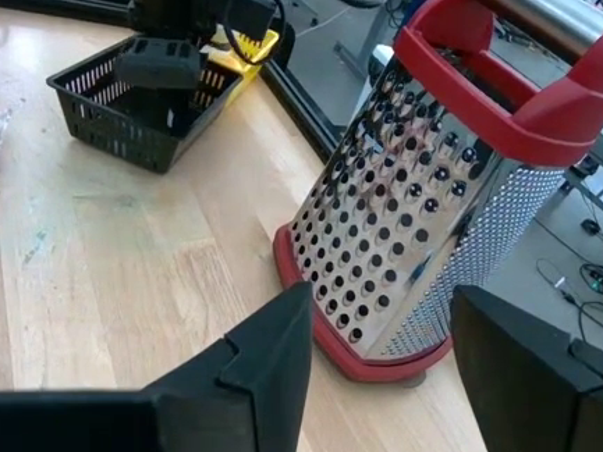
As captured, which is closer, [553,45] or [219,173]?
[553,45]

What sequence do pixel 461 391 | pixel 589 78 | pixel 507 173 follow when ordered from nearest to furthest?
1. pixel 589 78
2. pixel 507 173
3. pixel 461 391

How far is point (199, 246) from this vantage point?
352mm

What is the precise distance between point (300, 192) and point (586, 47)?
0.297 metres

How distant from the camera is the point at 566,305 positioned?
1871 millimetres

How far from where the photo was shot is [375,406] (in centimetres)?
29.6

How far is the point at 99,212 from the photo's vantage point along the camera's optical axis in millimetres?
344

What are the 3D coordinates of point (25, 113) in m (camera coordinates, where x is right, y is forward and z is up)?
(-0.231, 0.395, 0.095)

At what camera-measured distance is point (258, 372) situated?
0.064m

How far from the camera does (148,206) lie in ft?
1.195

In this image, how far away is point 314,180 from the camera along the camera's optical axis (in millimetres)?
474

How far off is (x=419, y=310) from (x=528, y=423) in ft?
0.666

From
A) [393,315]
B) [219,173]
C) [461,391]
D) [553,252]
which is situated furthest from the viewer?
[553,252]

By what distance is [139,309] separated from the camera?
0.295 m

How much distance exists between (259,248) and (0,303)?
174mm

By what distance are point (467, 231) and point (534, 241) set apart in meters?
2.233

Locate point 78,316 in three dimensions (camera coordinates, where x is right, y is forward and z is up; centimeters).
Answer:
(-13.3, 27.9, -5.4)

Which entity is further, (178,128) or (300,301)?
(178,128)

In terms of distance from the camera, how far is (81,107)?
364 millimetres

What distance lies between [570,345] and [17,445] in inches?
2.85

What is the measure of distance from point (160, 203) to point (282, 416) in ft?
1.051

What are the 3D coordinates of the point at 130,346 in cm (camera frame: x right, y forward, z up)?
(-10.1, 27.5, -7.2)

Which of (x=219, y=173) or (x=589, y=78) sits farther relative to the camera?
(x=219, y=173)
